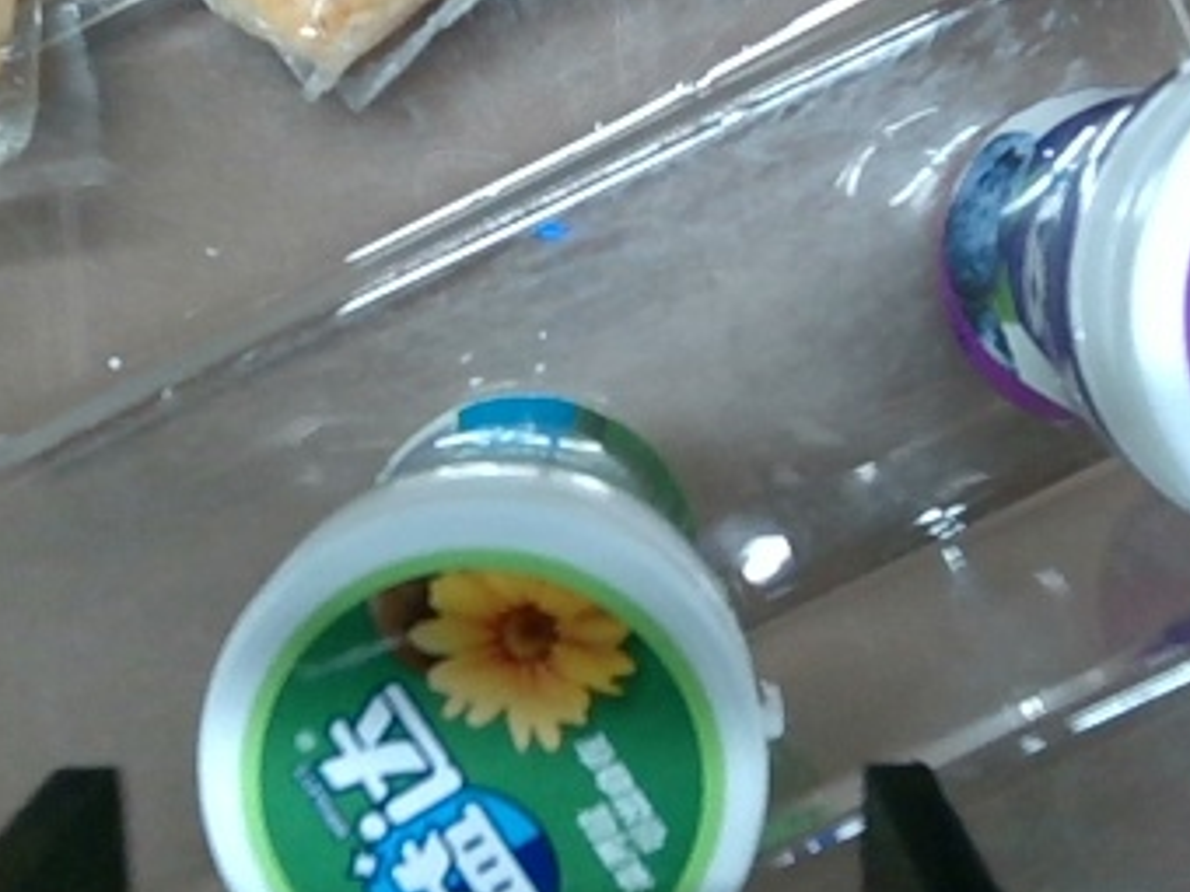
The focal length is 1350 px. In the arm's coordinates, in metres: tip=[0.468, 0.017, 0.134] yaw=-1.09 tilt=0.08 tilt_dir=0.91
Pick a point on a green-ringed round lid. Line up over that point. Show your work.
Green-ringed round lid: pixel (491, 750)
Where the gripper would land: (505, 787)
Gap right in the image ≈ 0.003 m
Gap up in the image ≈ 0.016 m
Image right, in the arm's axes = (cos(yaw), sin(yaw)) = (cos(-1.09), sin(-1.09)) = (0.462, -0.887)
Image up, in the arm's axes = (-sin(yaw), cos(yaw)) = (0.887, 0.462)
Move = gap right * image right + gap up * image up = 0.003 * (0.462, -0.887) + 0.016 * (0.887, 0.462) = (0.016, 0.005) m
New position = tip + move = (0.468, 0.017) + (0.016, 0.005) = (0.484, 0.022) m
Distance to move = sqrt(0.016^2 + 0.005^2) = 0.017 m
Lined up before the move (within 0.02 m)? 0.017 < 0.02, so yes
